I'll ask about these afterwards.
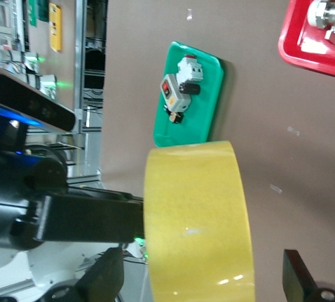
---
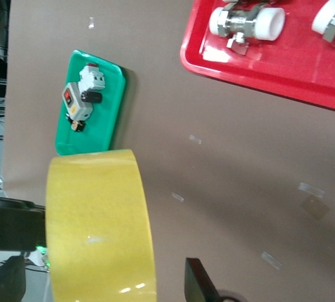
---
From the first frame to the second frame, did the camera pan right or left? right
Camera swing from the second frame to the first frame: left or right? left
